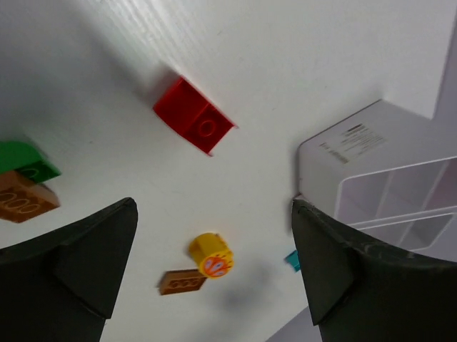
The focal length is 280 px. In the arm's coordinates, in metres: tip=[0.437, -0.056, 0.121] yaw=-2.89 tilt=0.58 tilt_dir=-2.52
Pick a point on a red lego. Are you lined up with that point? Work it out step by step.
Red lego: pixel (183, 107)
Spot straight below the gripper: (146, 121)
Gap right in the image ~ 0.019 m
Gap up in the image ~ 0.021 m
Image right, in the arm's axes = (cos(yaw), sin(yaw)) = (cos(-2.89), sin(-2.89)) = (-0.969, -0.249)
Image up, in the arm's axes = (-sin(yaw), cos(yaw)) = (0.249, -0.969)
Move = gap right * image right + gap up * image up = 0.019 * (-0.969, -0.249) + 0.021 * (0.249, -0.969) = (-0.013, -0.025) m
Target = tip + move = (0.437, -0.056) + (-0.013, -0.025) = (0.424, -0.081) m
Distance to move = sqrt((-0.013)**2 + (-0.025)**2) = 0.028 m
Lined up (within 0.02 m)? 0.028 >= 0.02, so no
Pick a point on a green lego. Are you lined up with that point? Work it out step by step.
Green lego: pixel (19, 157)
Spot straight below the gripper: (146, 121)
Gap right in the image ~ -0.084 m
Gap up in the image ~ 0.012 m, ignoring height (the point only appears below the landing spot because of the viewpoint)
Image right, in the arm's axes = (cos(yaw), sin(yaw)) = (cos(-2.89), sin(-2.89)) = (-0.969, -0.249)
Image up, in the arm's axes = (-sin(yaw), cos(yaw)) = (0.249, -0.969)
Move = gap right * image right + gap up * image up = -0.084 * (-0.969, -0.249) + 0.012 * (0.249, -0.969) = (0.084, 0.009) m
Target = tip + move = (0.437, -0.056) + (0.084, 0.009) = (0.521, -0.047) m
Distance to move = sqrt(0.084**2 + 0.009**2) = 0.084 m
Lined up (within 0.02 m)? 0.084 >= 0.02, so no
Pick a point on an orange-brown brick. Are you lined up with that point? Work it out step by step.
Orange-brown brick: pixel (26, 199)
Spot straight below the gripper: (146, 121)
Gap right in the image ~ -0.095 m
Gap up in the image ~ -0.024 m
Image right, in the arm's axes = (cos(yaw), sin(yaw)) = (cos(-2.89), sin(-2.89)) = (-0.969, -0.249)
Image up, in the arm's axes = (-sin(yaw), cos(yaw)) = (0.249, -0.969)
Move = gap right * image right + gap up * image up = -0.095 * (-0.969, -0.249) + (-0.024) * (0.249, -0.969) = (0.086, 0.047) m
Target = tip + move = (0.437, -0.056) + (0.086, 0.047) = (0.523, -0.009) m
Distance to move = sqrt(0.086**2 + 0.047**2) = 0.098 m
Lined up (within 0.02 m)? 0.098 >= 0.02, so no
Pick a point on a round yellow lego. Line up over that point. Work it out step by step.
Round yellow lego: pixel (210, 252)
Spot straight below the gripper: (146, 121)
Gap right in the image ~ 0.037 m
Gap up in the image ~ -0.171 m
Image right, in the arm's axes = (cos(yaw), sin(yaw)) = (cos(-2.89), sin(-2.89)) = (-0.969, -0.249)
Image up, in the arm's axes = (-sin(yaw), cos(yaw)) = (0.249, -0.969)
Move = gap right * image right + gap up * image up = 0.037 * (-0.969, -0.249) + (-0.171) * (0.249, -0.969) = (-0.078, 0.156) m
Target = tip + move = (0.437, -0.056) + (-0.078, 0.156) = (0.359, 0.100) m
Distance to move = sqrt((-0.078)**2 + 0.156**2) = 0.174 m
Already lined up (within 0.02 m)? 0.174 >= 0.02, so no
